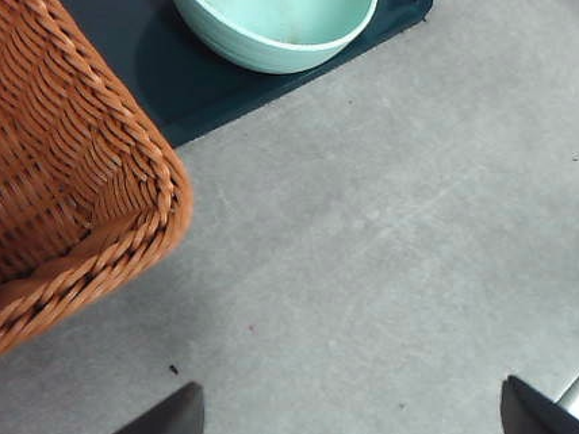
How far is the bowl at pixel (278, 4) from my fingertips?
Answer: It measures 33 centimetres.
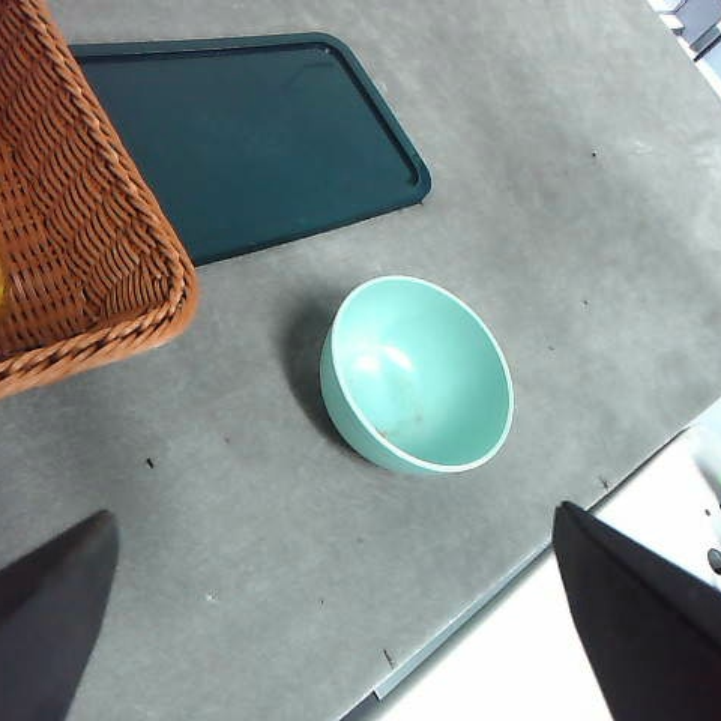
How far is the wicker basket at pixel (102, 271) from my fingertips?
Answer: It measures 27 centimetres.
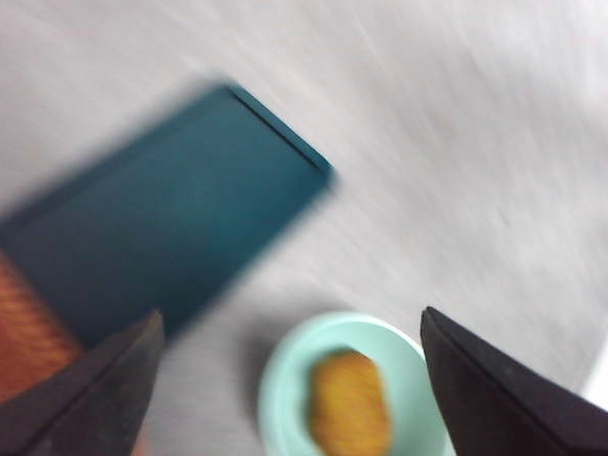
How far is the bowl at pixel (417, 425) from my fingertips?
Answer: It measures 24 centimetres.
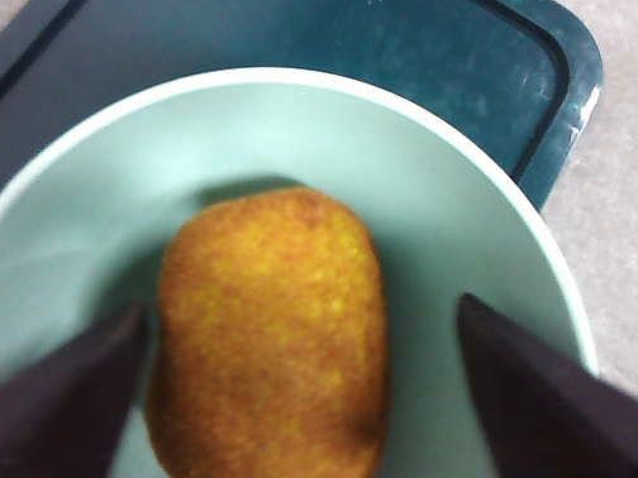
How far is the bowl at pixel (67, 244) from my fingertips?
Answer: It measures 6 centimetres.
